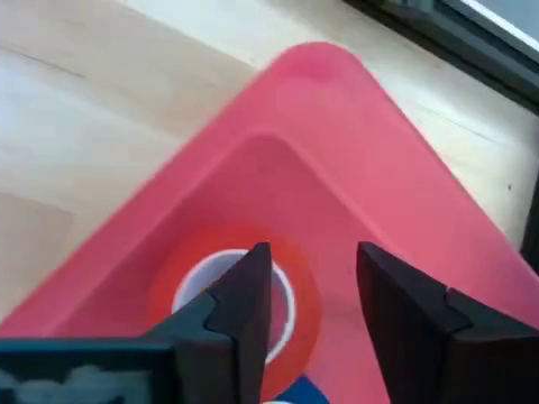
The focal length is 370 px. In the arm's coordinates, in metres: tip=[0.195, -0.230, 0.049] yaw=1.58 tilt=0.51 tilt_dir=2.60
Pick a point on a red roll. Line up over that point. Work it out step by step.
Red roll: at (304, 300)
Spot straight below the gripper: (297, 254)
Error right in the picture ~ 0.002 m
Error up in the picture ~ -0.016 m
Picture right, in the arm's axes = (cos(yaw), sin(yaw)) = (cos(1.58), sin(1.58)) = (-0.009, 1.000)
Picture up, in the arm's axes = (-sin(yaw), cos(yaw)) = (-1.000, -0.009)
Move = error right * picture right + error up * picture up = 0.002 * (-0.009, 1.000) + (-0.016) * (-1.000, -0.009) = (0.016, 0.002) m
New position = tip + move = (0.195, -0.230) + (0.016, 0.002) = (0.211, -0.228) m
Distance to move = sqrt(0.016**2 + 0.002**2) = 0.016 m
Lined up to begin with (within 0.02 m)? 0.016 < 0.02, so yes
